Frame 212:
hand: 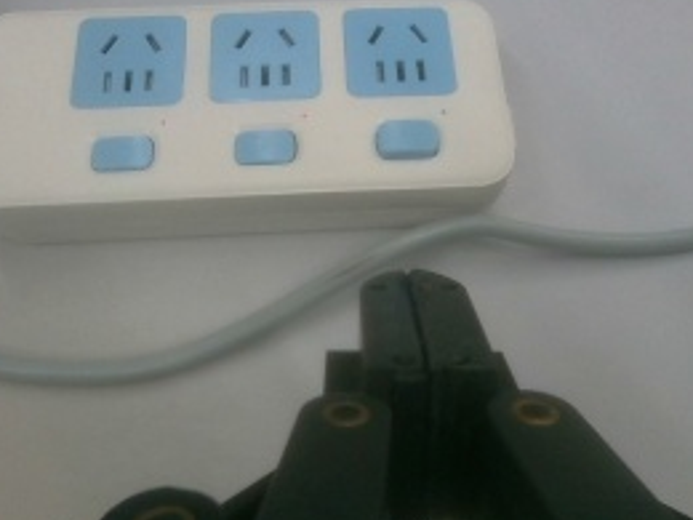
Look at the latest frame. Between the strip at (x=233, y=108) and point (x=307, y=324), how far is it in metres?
Somewhere around 0.07 metres.

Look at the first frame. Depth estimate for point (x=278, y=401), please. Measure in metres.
0.18 metres.

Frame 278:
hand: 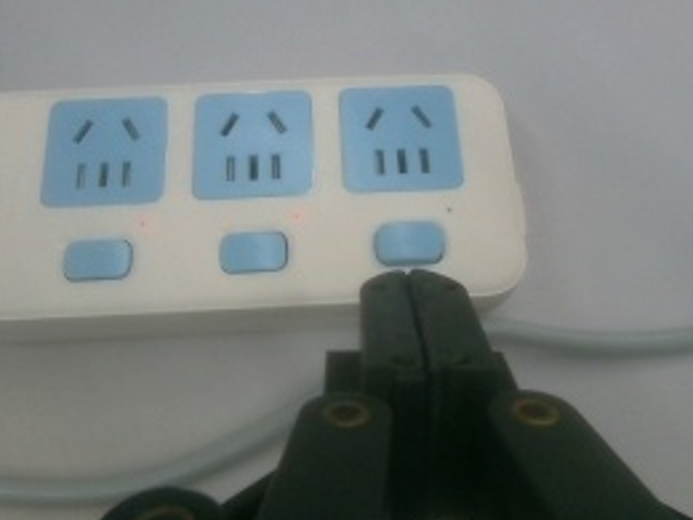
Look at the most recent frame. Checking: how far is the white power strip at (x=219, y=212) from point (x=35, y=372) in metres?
It comes to 0.08 metres.

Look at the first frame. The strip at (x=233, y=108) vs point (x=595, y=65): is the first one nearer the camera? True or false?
true

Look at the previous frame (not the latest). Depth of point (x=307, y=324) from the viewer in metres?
Depth: 0.18 metres.

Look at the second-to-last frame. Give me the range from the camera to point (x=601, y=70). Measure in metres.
Approximately 0.22 metres.

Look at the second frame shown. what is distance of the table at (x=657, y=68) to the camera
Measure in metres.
About 0.21 metres from the camera.

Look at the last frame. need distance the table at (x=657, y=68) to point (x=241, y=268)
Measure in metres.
Around 0.17 metres, point to point.

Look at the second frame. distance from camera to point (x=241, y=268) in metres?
Maybe 0.16 metres.

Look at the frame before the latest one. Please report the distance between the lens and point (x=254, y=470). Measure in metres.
Close to 0.17 metres.

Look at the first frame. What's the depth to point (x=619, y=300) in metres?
The camera is 0.19 metres from point (x=619, y=300).

